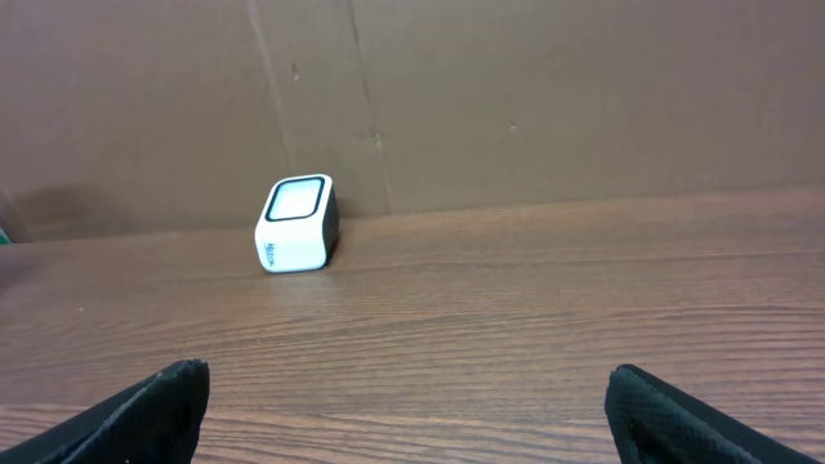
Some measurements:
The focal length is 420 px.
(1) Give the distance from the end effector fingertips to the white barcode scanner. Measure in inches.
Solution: 17.3
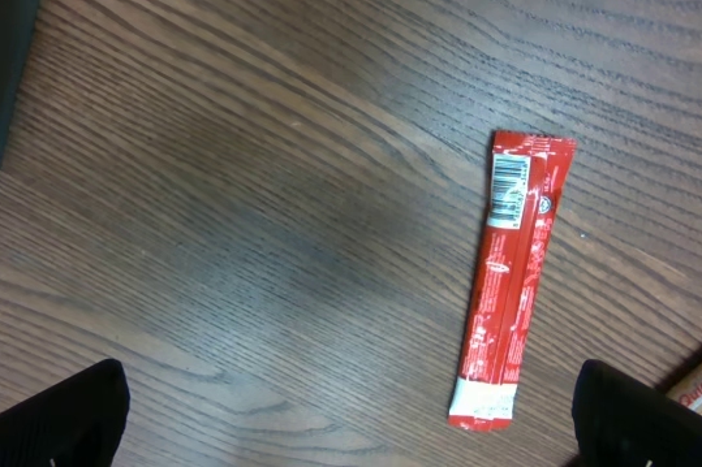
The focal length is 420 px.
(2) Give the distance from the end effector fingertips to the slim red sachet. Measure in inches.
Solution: 5.3
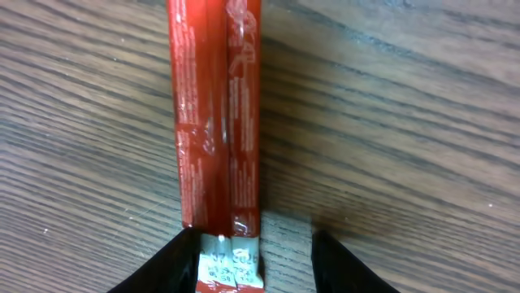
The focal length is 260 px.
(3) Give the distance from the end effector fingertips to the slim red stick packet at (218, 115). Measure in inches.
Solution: 1.9
